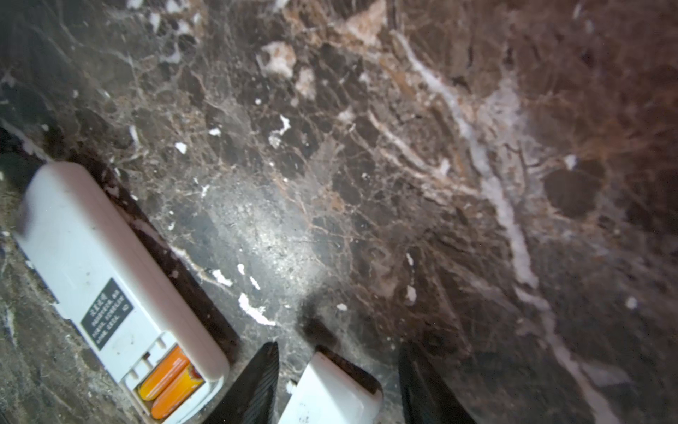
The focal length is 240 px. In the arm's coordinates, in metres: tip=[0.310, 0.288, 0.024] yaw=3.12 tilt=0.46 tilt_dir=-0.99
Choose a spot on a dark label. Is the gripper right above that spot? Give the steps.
Dark label: at (111, 306)
Going straight down, the gripper lands at: (339, 342)
Gap right in the picture ≈ -0.105 m
Gap up in the picture ≈ 0.012 m
Picture right, in the arm's axes = (cos(yaw), sin(yaw)) = (cos(3.12), sin(3.12)) = (-1.000, 0.022)
Picture up, in the arm's axes = (-sin(yaw), cos(yaw)) = (-0.022, -1.000)
Move = gap right × picture right + gap up × picture up = -0.105 × (-1.000, 0.022) + 0.012 × (-0.022, -1.000) = (0.105, -0.014) m
New position = tip + move = (0.310, 0.288) + (0.105, -0.014) = (0.415, 0.274) m
Length of the move = √(0.105² + (-0.014)²) = 0.106 m
Lined up (within 0.02 m)? 0.106 ≥ 0.02, so no
